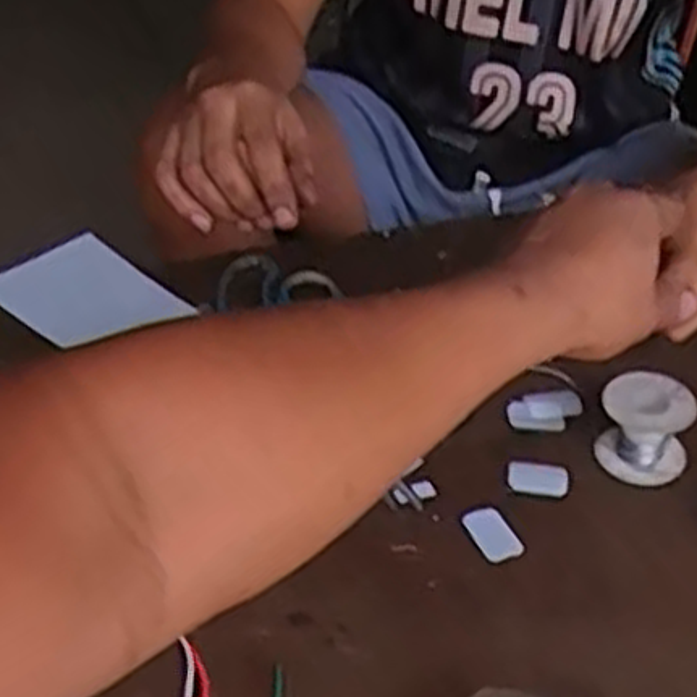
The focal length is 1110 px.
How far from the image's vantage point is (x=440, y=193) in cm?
107.8

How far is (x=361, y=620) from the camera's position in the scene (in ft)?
1.758

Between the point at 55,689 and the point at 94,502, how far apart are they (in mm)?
50

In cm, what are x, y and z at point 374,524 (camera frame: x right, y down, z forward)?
(1.3, 9.2, 57.2)

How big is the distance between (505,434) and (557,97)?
469mm

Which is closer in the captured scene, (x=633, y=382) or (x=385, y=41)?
(x=633, y=382)

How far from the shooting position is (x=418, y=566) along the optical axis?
0.560m

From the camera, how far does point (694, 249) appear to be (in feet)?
2.054

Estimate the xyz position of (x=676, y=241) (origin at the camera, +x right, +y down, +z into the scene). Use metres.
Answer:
(0.183, -0.059, 0.620)

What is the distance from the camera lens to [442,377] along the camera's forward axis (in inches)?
16.38

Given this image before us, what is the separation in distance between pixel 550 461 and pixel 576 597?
9.6 cm

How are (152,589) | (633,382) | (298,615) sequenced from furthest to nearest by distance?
(633,382)
(298,615)
(152,589)

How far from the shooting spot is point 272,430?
35.1cm

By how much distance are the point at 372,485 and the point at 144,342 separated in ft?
0.354

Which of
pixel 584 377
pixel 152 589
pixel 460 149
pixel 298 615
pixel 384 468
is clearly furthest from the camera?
pixel 460 149

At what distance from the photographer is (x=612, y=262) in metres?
0.507

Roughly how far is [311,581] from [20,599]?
287 mm

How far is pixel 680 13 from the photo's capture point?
1.098 meters

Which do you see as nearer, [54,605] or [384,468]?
[54,605]

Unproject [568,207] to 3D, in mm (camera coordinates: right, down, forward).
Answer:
(106, -67, 541)

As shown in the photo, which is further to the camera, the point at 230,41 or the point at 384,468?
the point at 230,41

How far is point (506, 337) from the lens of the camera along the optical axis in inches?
17.70

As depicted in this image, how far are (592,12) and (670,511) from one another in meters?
0.521
